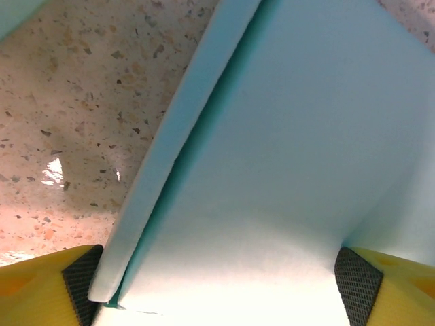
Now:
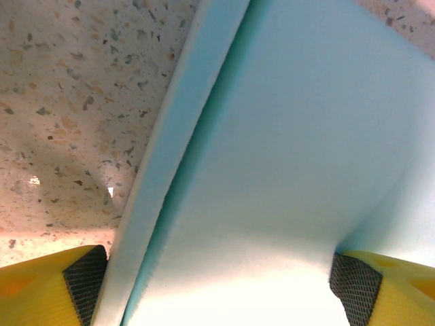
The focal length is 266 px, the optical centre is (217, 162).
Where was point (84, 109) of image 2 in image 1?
[154, 57]
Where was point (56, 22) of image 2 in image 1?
out of view
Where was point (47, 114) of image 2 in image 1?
[120, 58]
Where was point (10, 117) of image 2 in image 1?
[87, 57]
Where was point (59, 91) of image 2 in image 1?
[135, 36]
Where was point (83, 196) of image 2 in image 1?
[138, 145]
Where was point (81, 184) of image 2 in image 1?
[138, 132]
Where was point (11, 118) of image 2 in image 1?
[88, 58]
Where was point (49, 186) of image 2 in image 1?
[110, 131]
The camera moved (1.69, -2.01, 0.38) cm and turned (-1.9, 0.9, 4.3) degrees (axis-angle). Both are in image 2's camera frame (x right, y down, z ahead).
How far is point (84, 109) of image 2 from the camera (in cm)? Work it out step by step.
Same point in image 1: (154, 57)
Lens distortion: small
With the camera's turn undone = (154, 57) rotated by (1.9, -0.9, -4.3) degrees = (141, 52)
Shift in x = 141 - 84 = 57 px
Pixels from centre = 141 - 217 = -76 px
Depth = (focal length · move right - pixels from centre · move ahead) / shift = (266 · 1.69 - (-76) · 0.38) / 57 = (449.54 - (-28.88)) / 57 = 478.42 / 57 = 8.4 cm
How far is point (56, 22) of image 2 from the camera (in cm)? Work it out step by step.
Same point in image 1: out of view, so can't triangulate
Depth ≈ 7.3 cm
